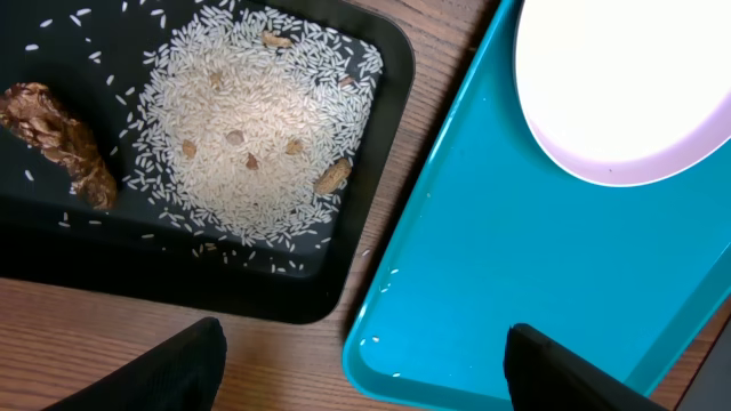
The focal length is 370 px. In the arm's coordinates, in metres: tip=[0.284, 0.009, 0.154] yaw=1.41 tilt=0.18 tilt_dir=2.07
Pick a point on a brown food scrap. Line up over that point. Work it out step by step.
Brown food scrap: at (37, 119)
Going straight down, the gripper lands at: (330, 176)
Offset right in the image: about -0.150 m
Offset up in the image: about 0.040 m
Image right, in the arm's axes = (cos(yaw), sin(yaw)) = (cos(1.41), sin(1.41)) = (0.160, 0.987)
Image up, in the arm's axes = (-sin(yaw), cos(yaw)) = (-0.987, 0.160)
Move = offset right * image right + offset up * image up = -0.150 * (0.160, 0.987) + 0.040 * (-0.987, 0.160) = (-0.063, -0.142) m
Target = tip + move = (0.284, 0.009) + (-0.063, -0.142) = (0.221, -0.133) m
Length of the move = sqrt((-0.063)^2 + (-0.142)^2) = 0.155 m
Lined up already (within 0.02 m)? 0.155 >= 0.02, so no
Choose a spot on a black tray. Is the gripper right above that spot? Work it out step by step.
Black tray: at (85, 257)
Going straight down, the gripper lands at: (330, 176)
Offset right in the image: about -0.157 m
Offset up in the image: about -0.047 m
Image right, in the arm's axes = (cos(yaw), sin(yaw)) = (cos(1.41), sin(1.41)) = (0.160, 0.987)
Image up, in the arm's axes = (-sin(yaw), cos(yaw)) = (-0.987, 0.160)
Move = offset right * image right + offset up * image up = -0.157 * (0.160, 0.987) + (-0.047) * (-0.987, 0.160) = (0.021, -0.162) m
Target = tip + move = (0.284, 0.009) + (0.021, -0.162) = (0.305, -0.153) m
Length of the move = sqrt(0.021^2 + (-0.162)^2) = 0.163 m
Lined up (within 0.02 m)? 0.163 >= 0.02, so no
